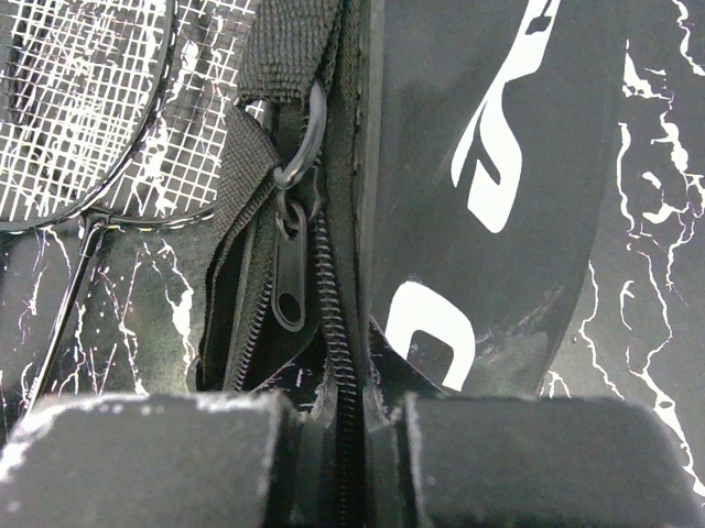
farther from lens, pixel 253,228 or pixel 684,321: Pixel 684,321
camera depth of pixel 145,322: 265 mm
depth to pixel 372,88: 100 mm
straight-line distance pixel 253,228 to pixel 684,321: 250 mm
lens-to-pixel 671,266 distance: 241 mm
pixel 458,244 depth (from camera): 266 mm
